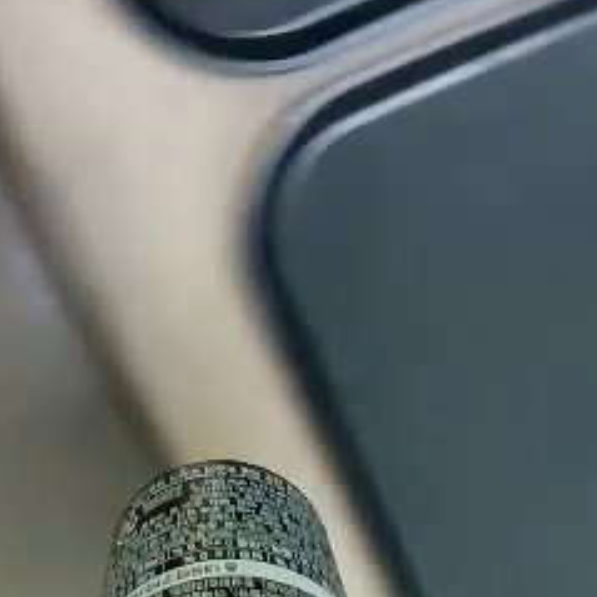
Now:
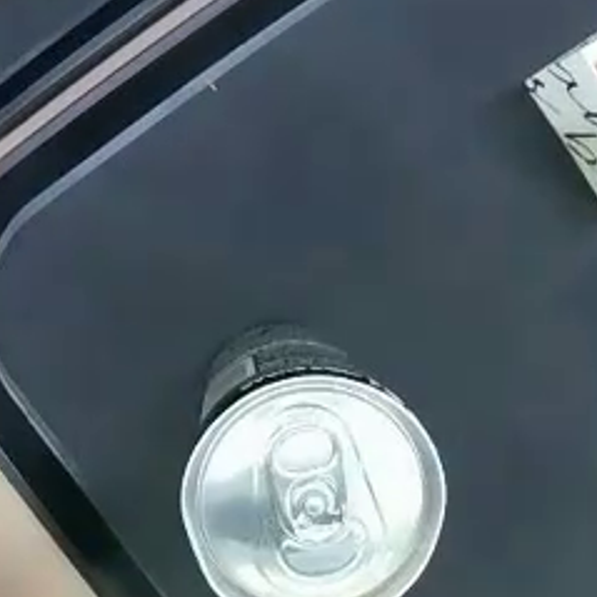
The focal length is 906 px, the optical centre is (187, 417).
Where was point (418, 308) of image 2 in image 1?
out of view
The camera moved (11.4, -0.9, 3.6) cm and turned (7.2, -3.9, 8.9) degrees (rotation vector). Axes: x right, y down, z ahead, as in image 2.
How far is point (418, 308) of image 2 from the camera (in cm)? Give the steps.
Match in image 1: out of view, so can't triangulate
Depth by eye ≈ 28.5 cm
